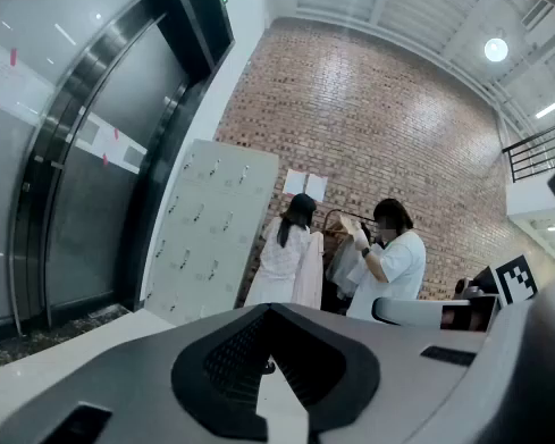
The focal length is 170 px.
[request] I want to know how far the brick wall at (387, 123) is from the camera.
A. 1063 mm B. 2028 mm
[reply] B.
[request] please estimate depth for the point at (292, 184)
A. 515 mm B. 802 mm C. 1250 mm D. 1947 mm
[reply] D.
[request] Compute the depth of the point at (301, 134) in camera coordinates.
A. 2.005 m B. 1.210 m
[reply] A.
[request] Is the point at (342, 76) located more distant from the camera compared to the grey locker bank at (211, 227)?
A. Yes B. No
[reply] A.
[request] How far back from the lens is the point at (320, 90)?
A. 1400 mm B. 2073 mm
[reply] B.
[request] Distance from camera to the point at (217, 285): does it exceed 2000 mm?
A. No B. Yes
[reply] A.
